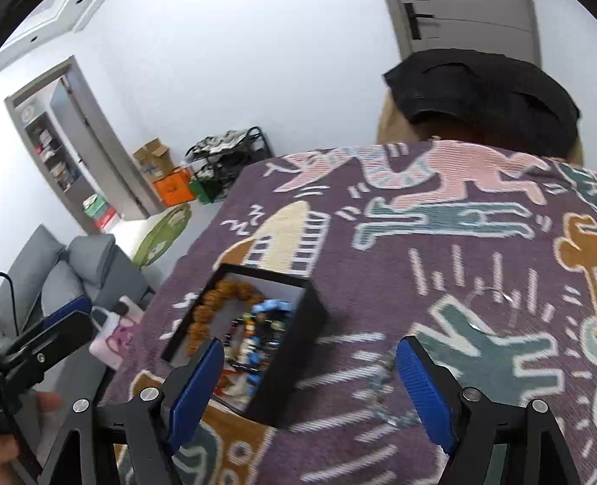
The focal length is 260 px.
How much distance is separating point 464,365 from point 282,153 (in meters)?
1.90

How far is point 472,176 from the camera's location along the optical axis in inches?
12.50

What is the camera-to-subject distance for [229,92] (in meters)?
1.61

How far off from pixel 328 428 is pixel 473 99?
24.46 inches

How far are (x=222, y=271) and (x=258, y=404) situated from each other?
13.5 centimetres

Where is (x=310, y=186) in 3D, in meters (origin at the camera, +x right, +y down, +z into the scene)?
(0.019, -0.090, 0.416)

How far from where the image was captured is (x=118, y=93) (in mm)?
1748

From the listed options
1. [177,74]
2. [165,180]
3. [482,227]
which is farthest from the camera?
[165,180]

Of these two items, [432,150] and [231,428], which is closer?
[231,428]

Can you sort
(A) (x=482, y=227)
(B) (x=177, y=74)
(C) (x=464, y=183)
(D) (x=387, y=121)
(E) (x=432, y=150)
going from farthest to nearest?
(B) (x=177, y=74), (D) (x=387, y=121), (E) (x=432, y=150), (C) (x=464, y=183), (A) (x=482, y=227)

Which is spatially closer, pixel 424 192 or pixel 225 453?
pixel 225 453

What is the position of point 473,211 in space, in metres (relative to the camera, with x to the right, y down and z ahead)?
(0.211, -0.043, 0.271)

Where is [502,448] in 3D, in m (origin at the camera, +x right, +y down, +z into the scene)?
(0.147, 0.143, 0.100)

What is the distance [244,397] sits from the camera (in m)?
0.19

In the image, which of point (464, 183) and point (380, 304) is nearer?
point (380, 304)

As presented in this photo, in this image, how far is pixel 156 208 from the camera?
2482 mm

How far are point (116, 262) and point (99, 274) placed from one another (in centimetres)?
13.1

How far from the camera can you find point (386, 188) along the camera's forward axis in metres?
0.35

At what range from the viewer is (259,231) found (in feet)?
1.21

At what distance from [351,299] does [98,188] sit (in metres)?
3.78

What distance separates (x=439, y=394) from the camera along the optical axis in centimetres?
6.6

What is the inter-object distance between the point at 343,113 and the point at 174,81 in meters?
1.31

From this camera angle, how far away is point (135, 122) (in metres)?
1.98
